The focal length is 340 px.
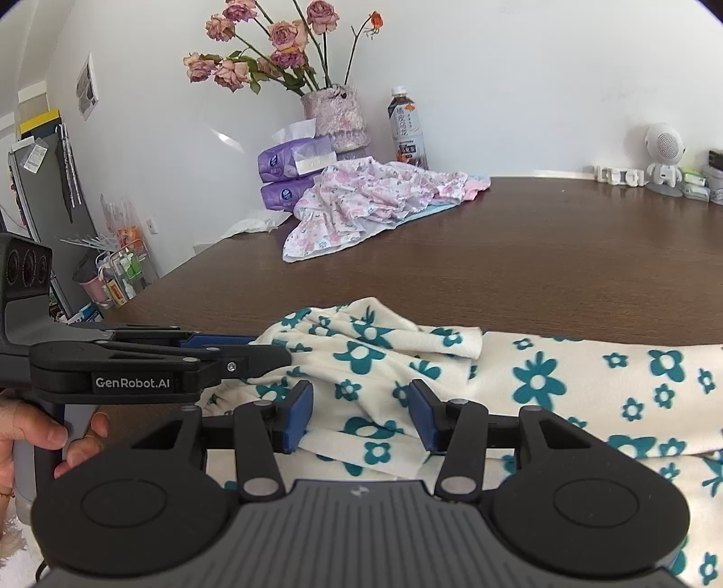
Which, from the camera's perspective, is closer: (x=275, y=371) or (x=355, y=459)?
(x=355, y=459)

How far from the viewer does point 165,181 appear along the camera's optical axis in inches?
48.01

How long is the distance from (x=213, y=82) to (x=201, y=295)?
2.824 ft

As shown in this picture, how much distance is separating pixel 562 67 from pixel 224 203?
1.104 metres

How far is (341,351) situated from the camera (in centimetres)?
18.4

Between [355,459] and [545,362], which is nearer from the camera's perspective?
[355,459]

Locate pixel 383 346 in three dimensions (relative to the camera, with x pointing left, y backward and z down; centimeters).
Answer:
(-1.2, -18.9, 2.3)

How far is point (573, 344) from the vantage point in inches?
6.43

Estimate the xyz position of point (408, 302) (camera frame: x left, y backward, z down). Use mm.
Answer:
(-39, -277, -3)

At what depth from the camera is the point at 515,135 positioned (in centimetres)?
56.5

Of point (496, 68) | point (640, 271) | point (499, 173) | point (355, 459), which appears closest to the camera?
point (355, 459)

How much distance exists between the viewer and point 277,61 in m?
0.509

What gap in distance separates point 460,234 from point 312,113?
0.456 metres

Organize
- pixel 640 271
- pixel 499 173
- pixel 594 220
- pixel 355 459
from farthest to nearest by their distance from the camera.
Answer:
pixel 499 173, pixel 594 220, pixel 640 271, pixel 355 459

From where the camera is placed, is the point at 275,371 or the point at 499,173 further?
the point at 499,173

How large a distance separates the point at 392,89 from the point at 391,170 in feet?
0.772

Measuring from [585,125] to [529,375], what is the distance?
1.990 ft

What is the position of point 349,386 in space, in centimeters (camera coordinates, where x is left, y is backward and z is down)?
(0.6, -15.9, 3.9)

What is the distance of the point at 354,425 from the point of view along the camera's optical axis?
0.153 metres

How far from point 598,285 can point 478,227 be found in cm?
18.3

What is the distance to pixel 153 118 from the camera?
41.28 inches

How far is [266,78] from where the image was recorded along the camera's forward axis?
57.7 centimetres

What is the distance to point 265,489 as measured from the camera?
0.054 m
